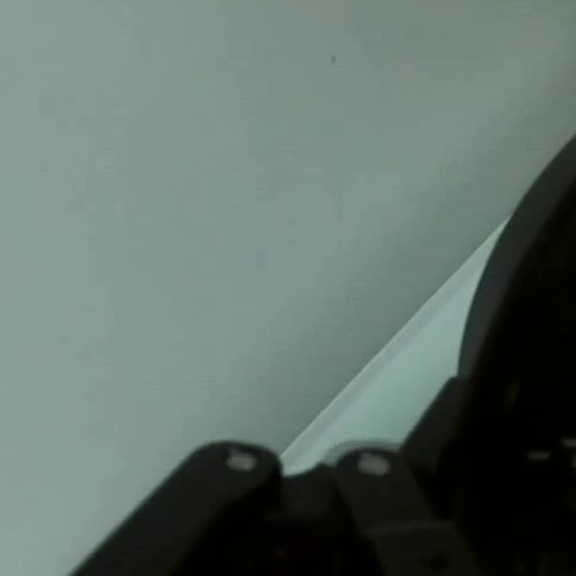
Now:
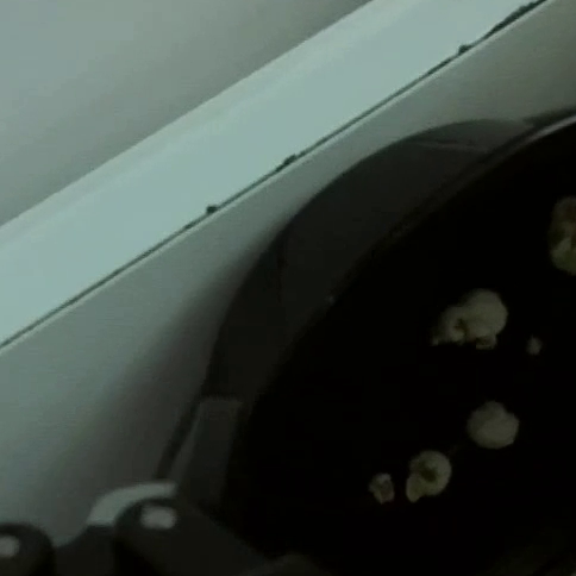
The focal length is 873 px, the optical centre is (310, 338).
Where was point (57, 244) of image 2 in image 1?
[411, 380]
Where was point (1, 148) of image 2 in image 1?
[335, 307]
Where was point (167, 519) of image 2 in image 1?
on the gripper
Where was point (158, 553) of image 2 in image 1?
on the gripper
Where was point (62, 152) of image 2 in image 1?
[382, 297]
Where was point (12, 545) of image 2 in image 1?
on the gripper
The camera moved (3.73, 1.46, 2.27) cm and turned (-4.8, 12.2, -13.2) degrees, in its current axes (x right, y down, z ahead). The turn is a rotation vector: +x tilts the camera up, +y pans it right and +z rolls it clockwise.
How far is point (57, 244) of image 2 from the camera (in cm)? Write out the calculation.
Same point in image 1: (411, 380)
Lens distortion: small
With the camera's turn undone = (411, 380) rotated by (4.8, -12.2, 13.2) degrees = (222, 308)
Disparity in x = 222 - 57 = 165 px
Pixels from centre = 222 - 310 = -88 px
Depth = (focal length · move right - pixels from centre · move ahead) / disparity = (873 · 3.73 - (-88) · 2.27) / 165 = (3256.29 - (-199.76)) / 165 = 3456.05 / 165 = 20.9 cm
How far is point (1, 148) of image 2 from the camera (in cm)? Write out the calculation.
Same point in image 1: (335, 307)
Lens distortion: small
With the camera's turn undone = (335, 307) rotated by (4.8, -12.2, 13.2) degrees = (164, 218)
Disparity in x = 164 - 1 = 163 px
Pixels from centre = 164 - 310 = -146 px
Depth = (focal length · move right - pixels from centre · move ahead) / disparity = (873 · 3.73 - (-146) · 2.27) / 163 = (3256.29 - (-331.42)) / 163 = 3587.71 / 163 = 22.0 cm
